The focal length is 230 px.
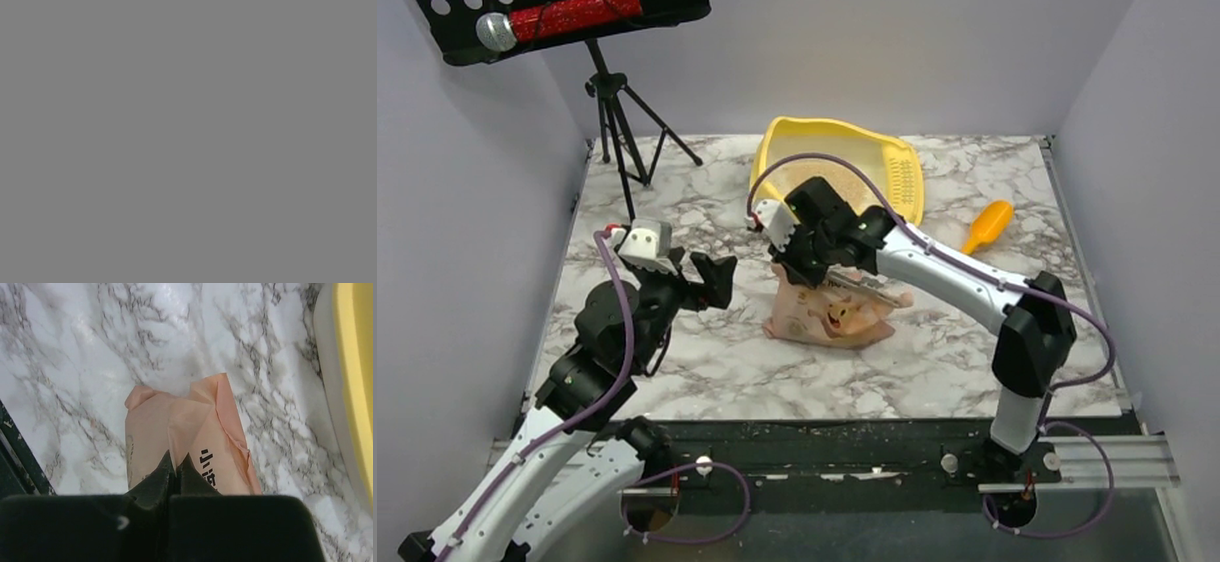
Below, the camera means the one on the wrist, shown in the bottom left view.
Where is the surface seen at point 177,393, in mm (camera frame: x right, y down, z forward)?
(-13, -37, 282)

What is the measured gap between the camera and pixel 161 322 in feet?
0.870

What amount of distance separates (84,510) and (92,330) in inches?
11.08

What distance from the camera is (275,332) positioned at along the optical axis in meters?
0.268

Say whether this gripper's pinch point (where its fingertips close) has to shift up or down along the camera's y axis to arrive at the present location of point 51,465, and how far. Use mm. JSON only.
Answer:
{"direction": "down", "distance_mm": 36}

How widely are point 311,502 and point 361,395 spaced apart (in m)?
0.176

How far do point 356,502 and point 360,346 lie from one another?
0.767 ft

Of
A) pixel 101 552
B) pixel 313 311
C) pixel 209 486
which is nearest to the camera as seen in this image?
pixel 101 552

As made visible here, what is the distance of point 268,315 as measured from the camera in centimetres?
26.5

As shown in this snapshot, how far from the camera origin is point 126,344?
27.0 centimetres

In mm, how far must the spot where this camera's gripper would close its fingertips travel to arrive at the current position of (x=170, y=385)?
147

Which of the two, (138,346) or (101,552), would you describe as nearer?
(101,552)

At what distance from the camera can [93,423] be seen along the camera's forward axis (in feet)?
0.943

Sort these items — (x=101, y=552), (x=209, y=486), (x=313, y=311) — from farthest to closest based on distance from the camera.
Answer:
(x=313, y=311) > (x=209, y=486) > (x=101, y=552)

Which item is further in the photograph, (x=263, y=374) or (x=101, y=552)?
(x=263, y=374)

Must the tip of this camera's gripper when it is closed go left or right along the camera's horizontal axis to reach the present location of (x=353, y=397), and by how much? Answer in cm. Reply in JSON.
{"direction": "right", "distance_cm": 15.2}

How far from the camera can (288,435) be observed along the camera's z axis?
0.293 meters

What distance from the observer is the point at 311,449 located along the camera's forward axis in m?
0.297

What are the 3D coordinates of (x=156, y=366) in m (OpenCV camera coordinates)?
(-0.038, -0.069, 0.275)

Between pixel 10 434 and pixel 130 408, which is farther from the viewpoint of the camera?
pixel 10 434

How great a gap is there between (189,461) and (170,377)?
6.96 inches

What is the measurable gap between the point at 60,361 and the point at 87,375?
0.117 ft

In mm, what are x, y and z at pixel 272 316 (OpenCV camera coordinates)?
(99, -125, 265)

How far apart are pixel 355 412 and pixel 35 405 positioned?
13.74 inches

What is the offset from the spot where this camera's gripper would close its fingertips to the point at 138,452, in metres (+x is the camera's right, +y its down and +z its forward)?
(-0.036, 0.005, 0.046)

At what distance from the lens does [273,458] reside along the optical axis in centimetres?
29.9

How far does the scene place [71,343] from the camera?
269 millimetres
